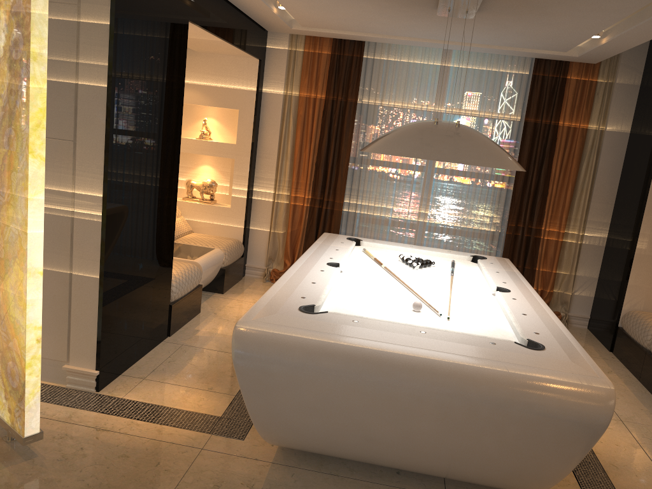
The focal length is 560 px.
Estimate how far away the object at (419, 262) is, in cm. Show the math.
Edges: (399, 257), (434, 264)
Actual size ≈ 27.8 cm
Size in the image = √((434 − 399)² + (264 − 257)²) = 36 px
Depth = focal length × actual size ÷ size in the image = 560 × 27.8 ÷ 36 = 432.4 cm
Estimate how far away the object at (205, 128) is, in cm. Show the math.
Edges: (204, 117), (204, 140)
Actual size ≈ 24.6 cm
Size in the image = 140 − 117 = 23 px
Depth = focal length × actual size ÷ size in the image = 560 × 24.6 ÷ 23 = 599.0 cm
